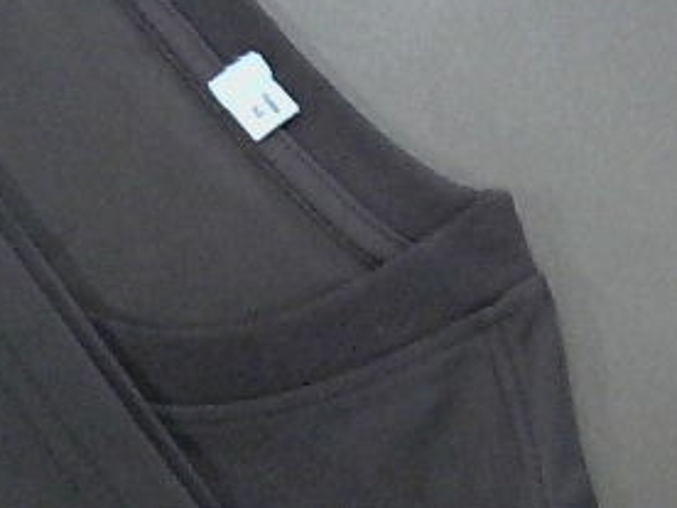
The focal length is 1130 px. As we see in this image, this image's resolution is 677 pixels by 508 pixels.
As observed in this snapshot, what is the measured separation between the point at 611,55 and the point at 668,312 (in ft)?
0.178

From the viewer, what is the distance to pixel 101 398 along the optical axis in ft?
0.799

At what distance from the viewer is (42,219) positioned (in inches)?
10.24

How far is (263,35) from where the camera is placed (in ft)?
0.832

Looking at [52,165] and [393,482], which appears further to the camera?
[52,165]

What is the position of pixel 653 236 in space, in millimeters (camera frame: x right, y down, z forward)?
(62, -3, 222)

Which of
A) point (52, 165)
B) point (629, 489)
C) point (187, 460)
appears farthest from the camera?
point (52, 165)

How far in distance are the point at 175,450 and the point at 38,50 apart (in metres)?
0.101

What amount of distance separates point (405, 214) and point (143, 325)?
0.205ft

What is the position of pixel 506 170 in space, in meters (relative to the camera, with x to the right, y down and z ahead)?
(0.034, -0.017, 0.233)

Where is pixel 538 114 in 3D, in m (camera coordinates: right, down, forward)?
(0.041, -0.029, 0.234)

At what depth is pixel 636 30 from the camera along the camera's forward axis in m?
0.232

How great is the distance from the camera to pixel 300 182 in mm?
243

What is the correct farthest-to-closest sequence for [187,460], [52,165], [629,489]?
[52,165], [187,460], [629,489]

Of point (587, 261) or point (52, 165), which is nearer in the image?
point (587, 261)

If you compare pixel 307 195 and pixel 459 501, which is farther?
pixel 307 195

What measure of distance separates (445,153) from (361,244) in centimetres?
2.6

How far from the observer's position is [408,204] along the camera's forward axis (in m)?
0.235

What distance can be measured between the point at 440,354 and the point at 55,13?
12.3 cm

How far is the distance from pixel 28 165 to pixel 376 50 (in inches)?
3.34

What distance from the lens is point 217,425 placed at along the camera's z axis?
23.8cm

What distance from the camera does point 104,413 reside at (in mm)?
243

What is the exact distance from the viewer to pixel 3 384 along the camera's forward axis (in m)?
0.251
